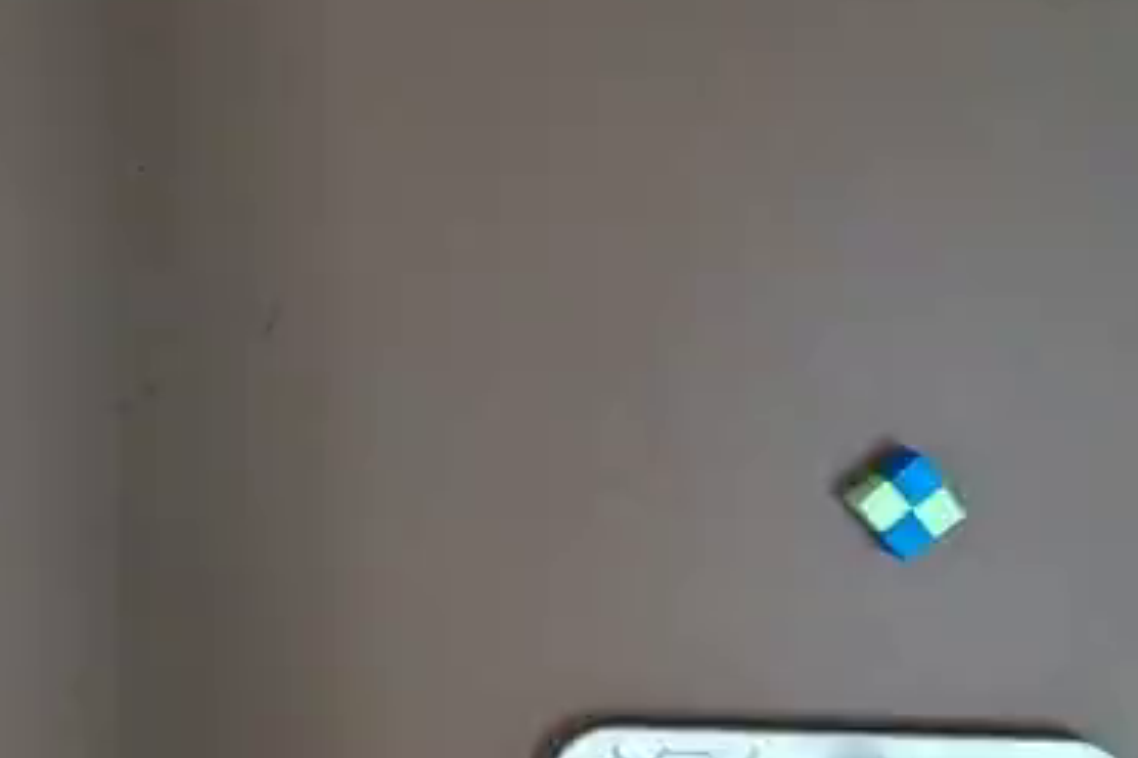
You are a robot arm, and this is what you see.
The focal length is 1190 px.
which way must the checkered cube at pixel (903, 495) travel sideways to end up centred in the photo? left
Is the checkered cube at pixel (903, 495) narrow enough for the robot's fingers, which open to 10 centimetres? yes
